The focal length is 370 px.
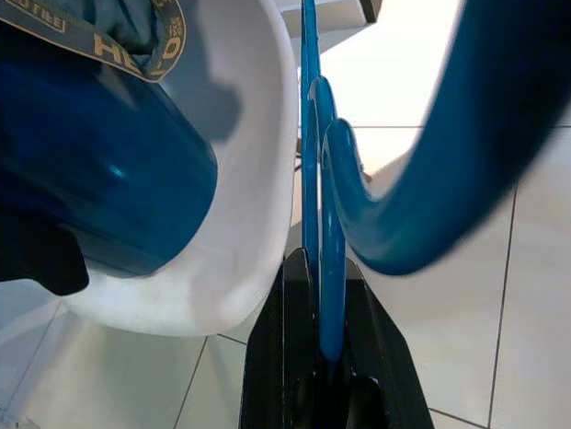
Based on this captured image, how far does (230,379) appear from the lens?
2.603ft

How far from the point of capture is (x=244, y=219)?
1.364ft

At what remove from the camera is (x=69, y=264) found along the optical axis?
12.60 inches

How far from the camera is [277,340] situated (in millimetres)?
69

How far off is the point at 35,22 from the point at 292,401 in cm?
27.1

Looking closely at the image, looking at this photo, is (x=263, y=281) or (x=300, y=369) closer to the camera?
(x=300, y=369)

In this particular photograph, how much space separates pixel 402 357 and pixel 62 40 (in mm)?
281

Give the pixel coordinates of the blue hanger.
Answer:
(328, 272)

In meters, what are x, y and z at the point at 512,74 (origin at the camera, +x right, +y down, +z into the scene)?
(0.023, -0.014, 0.038)

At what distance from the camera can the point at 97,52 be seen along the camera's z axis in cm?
26.7

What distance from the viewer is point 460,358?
24.96 inches

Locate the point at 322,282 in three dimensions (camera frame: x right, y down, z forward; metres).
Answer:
(0.007, 0.012, 0.069)

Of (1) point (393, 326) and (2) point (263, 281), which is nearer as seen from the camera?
(1) point (393, 326)

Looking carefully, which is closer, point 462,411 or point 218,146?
point 218,146

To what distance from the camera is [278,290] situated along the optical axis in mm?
81

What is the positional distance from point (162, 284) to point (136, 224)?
98 mm

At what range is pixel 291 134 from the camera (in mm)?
403

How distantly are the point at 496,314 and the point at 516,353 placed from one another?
2.53 inches
